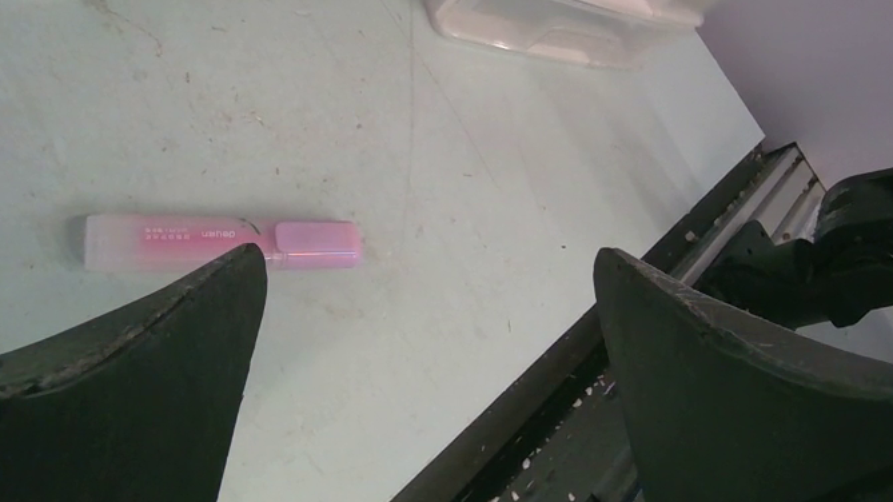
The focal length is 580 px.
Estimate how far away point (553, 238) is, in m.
0.38
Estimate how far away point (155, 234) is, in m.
0.23
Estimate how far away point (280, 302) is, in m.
0.26
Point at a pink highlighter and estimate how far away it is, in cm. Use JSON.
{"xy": [132, 242], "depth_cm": 22.6}
